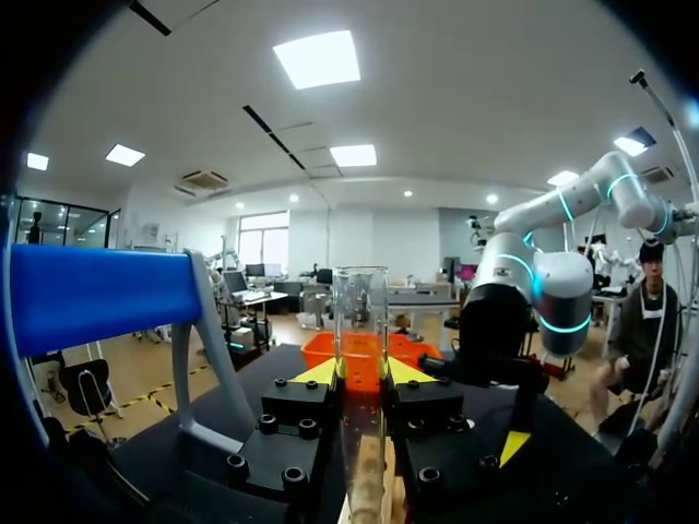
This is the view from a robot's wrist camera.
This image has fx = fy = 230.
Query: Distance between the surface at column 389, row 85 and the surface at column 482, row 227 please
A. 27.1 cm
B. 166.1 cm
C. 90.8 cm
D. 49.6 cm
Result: B. 166.1 cm
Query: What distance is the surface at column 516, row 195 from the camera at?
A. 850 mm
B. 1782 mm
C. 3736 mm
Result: C. 3736 mm
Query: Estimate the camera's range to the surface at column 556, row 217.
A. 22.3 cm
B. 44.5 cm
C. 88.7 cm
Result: B. 44.5 cm
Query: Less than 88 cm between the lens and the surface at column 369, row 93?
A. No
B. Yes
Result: A. No
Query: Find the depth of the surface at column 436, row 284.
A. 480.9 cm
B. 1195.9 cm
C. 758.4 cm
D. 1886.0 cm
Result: A. 480.9 cm
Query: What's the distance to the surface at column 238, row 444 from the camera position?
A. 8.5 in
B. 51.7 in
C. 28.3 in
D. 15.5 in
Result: A. 8.5 in
